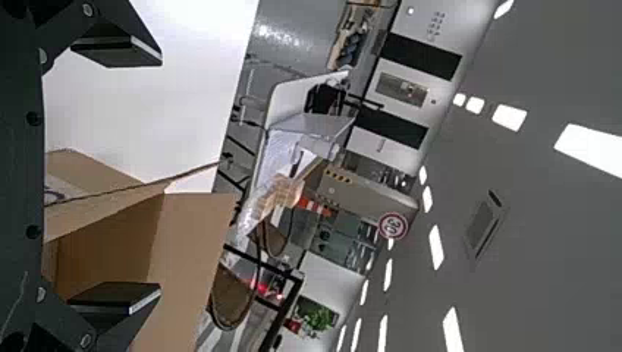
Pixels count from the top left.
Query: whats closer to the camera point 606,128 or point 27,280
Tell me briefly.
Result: Point 27,280 is closest.
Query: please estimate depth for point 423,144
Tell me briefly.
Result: The camera is 10.50 metres from point 423,144.
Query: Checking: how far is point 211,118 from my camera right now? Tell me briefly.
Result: About 0.51 metres.
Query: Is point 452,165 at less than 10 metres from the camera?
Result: yes
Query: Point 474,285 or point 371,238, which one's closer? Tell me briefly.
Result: Point 474,285.
